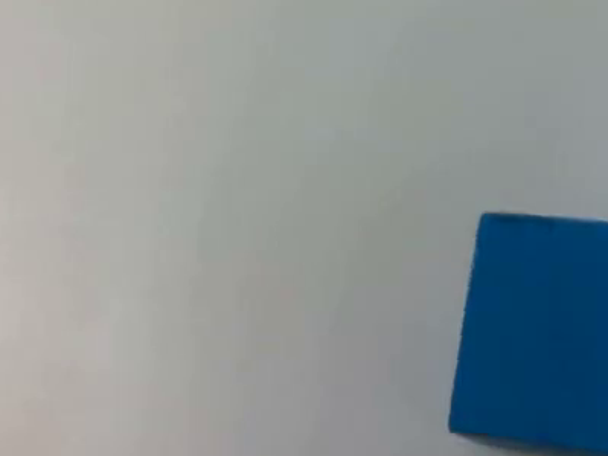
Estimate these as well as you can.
Prompt: Give the depth of the surface at (69,192) relative to the camera. Round it.
Response: About 29 cm.

Prompt: need distance the surface at (377,49) to the surface at (2,443)
Round it.
Response: It comes to 16 cm.

Prompt: Find the distance between the surface at (377,49) and the camera. Round it.
Response: That's 27 cm.

Prompt: What distance separates the surface at (576,31) from the camera? Round it.
Response: Approximately 26 cm.

Prompt: How far apart are the surface at (69,192) and the surface at (576,31) in real space, point to point? Round it.
Response: Around 15 cm.

